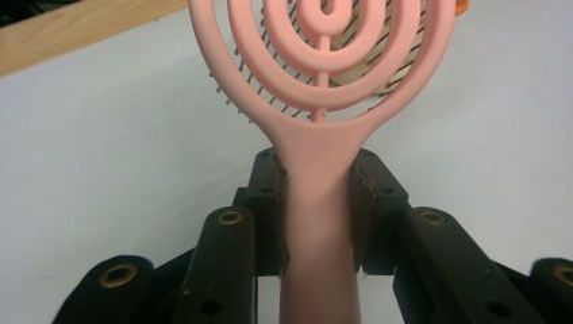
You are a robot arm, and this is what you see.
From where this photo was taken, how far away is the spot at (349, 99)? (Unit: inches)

2.9 inches

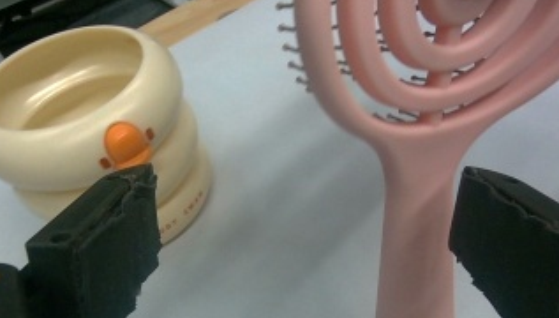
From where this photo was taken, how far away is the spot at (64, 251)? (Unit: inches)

2.4 inches

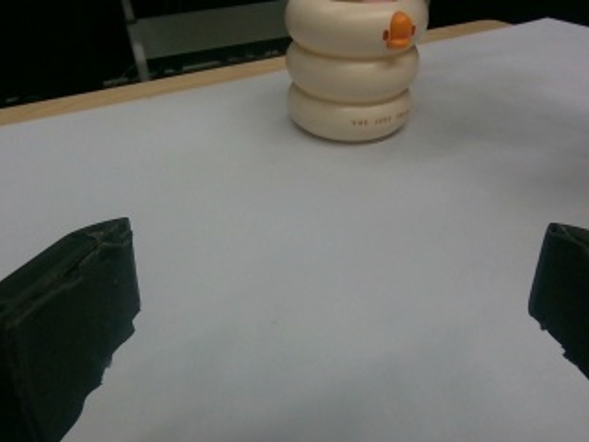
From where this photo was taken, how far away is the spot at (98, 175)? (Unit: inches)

11.1 inches

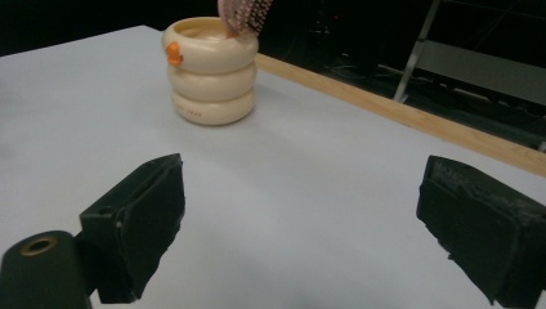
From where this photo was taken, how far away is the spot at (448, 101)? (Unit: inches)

70.3 inches

